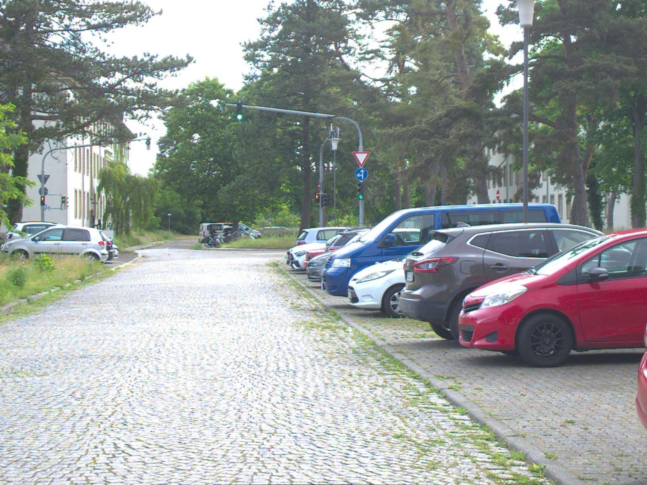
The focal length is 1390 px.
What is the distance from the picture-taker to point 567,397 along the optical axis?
12.7m

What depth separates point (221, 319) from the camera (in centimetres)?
2282

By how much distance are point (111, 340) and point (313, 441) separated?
883 centimetres

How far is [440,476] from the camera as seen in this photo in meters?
8.75

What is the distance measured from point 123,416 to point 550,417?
11.4ft

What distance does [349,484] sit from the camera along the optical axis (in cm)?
821

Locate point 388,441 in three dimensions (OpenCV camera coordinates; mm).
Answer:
(468, 1423, 10000)

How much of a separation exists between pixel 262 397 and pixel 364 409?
1.02 m

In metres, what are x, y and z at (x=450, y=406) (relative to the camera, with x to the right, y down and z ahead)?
(1.14, 1.47, 12.49)

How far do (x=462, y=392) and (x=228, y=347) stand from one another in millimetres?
4625

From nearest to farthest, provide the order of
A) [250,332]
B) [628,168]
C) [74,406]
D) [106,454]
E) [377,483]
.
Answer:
[377,483] → [106,454] → [74,406] → [250,332] → [628,168]

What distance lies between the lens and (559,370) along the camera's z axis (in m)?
15.0

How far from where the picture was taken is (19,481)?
26.6 ft

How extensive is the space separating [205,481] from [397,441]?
2.14 metres

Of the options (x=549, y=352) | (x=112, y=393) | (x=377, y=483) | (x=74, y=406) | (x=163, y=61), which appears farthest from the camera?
(x=163, y=61)

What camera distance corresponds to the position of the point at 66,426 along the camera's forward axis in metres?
10.4

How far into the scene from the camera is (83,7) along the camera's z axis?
68.9 m

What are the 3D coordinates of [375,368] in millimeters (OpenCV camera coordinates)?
(570, 1395, 15399)

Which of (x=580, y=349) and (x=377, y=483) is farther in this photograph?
(x=580, y=349)

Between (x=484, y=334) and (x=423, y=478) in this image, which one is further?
(x=484, y=334)

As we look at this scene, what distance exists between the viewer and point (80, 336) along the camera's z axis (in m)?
19.0

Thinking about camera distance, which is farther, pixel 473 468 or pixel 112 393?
pixel 112 393

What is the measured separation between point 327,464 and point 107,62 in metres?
60.0
